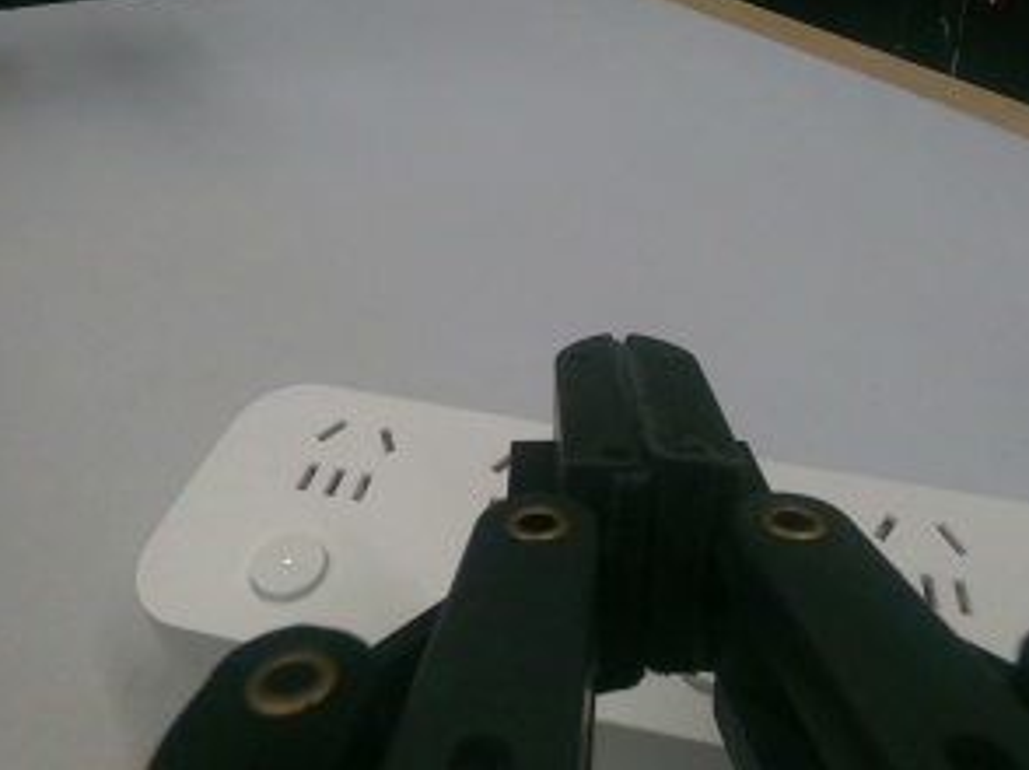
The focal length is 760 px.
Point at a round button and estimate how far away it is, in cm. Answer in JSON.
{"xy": [285, 561], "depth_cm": 15.2}
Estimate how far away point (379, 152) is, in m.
0.349
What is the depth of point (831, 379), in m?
0.249
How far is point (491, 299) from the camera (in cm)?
27.2
